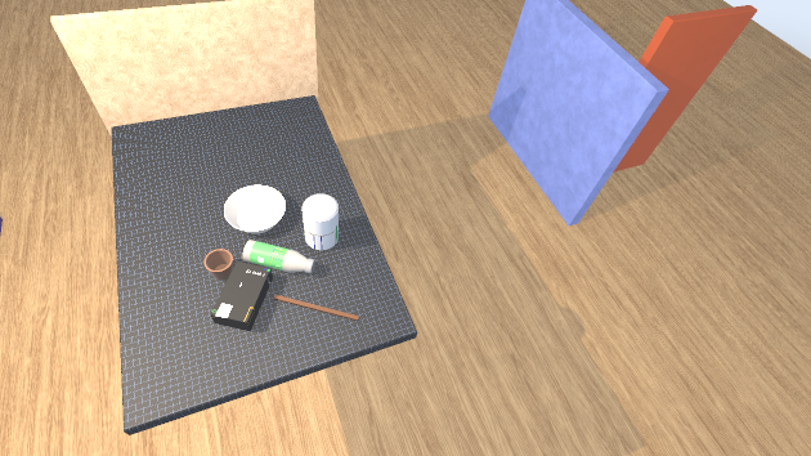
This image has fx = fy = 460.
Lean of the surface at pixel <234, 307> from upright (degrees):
90°
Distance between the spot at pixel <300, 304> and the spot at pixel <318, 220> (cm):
17.0 centimeters
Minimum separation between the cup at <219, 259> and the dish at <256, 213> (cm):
6.0 centimeters
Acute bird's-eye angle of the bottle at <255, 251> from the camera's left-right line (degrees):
12°
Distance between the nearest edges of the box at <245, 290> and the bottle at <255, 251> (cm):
1.3 centimeters
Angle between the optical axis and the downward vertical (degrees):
37°
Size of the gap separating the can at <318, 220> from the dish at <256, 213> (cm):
5.3 centimeters
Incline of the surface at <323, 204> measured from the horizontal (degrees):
0°
